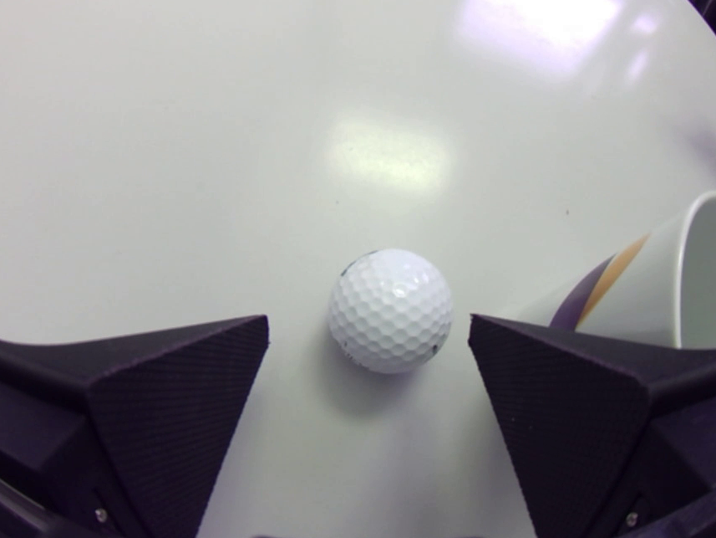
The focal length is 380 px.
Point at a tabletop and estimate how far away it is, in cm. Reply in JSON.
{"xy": [182, 161], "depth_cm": 16.4}
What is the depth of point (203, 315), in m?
0.142
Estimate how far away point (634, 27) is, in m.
0.282
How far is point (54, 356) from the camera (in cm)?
4.4
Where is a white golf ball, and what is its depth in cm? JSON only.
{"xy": [390, 310], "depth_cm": 10.4}
